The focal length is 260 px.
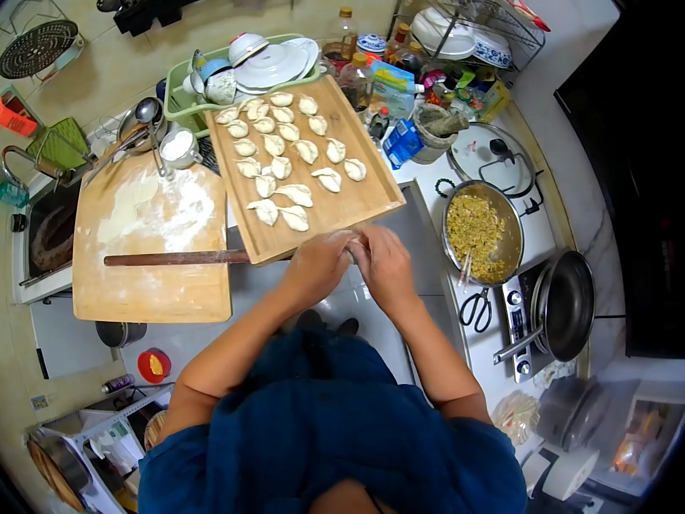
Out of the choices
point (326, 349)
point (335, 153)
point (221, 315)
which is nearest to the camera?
point (326, 349)

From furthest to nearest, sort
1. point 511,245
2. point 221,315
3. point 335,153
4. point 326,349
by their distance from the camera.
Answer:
point 511,245, point 221,315, point 335,153, point 326,349

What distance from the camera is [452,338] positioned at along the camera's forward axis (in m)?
0.737

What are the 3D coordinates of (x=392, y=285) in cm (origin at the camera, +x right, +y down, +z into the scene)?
(6.6, 3.7, 34.3)

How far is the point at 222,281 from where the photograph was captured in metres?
0.592

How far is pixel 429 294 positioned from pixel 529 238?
0.452 m

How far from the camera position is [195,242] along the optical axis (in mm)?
598

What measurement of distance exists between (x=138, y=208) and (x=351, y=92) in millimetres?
670

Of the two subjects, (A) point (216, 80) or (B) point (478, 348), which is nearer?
(A) point (216, 80)

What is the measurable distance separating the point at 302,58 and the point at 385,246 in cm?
57.3

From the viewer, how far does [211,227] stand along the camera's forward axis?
0.608m

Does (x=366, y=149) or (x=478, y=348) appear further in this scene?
(x=478, y=348)

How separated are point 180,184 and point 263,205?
0.340 meters

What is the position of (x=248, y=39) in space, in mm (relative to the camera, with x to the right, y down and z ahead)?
(-240, -571, 481)

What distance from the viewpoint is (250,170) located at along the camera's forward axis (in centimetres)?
48.7

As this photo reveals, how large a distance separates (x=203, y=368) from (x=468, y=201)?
0.707 metres

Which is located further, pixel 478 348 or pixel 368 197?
pixel 478 348

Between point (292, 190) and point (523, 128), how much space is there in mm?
909

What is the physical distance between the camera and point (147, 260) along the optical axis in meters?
0.557

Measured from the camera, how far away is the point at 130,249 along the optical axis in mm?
554

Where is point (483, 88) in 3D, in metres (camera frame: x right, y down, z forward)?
(0.570, -0.645, 0.764)

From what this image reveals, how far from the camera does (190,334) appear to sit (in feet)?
4.500

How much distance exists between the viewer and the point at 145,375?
1076 millimetres
